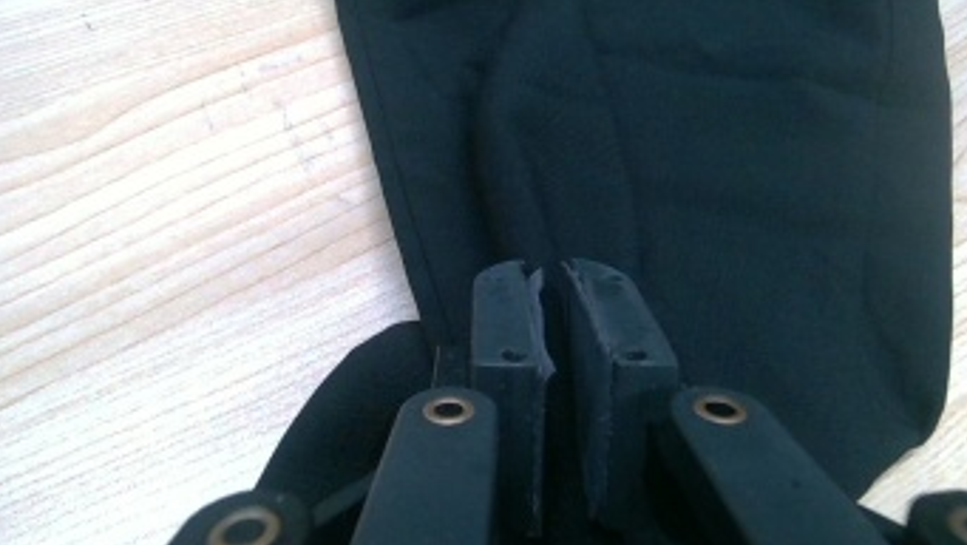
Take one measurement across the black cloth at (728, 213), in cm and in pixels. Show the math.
Real size ≈ 13.7 cm
Edge pixels: (389, 210), (948, 216)
Size in the image = √((948 − 389)² + (216 − 210)²) = 559 px
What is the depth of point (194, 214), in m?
0.153
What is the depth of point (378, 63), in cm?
17.2
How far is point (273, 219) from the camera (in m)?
0.152
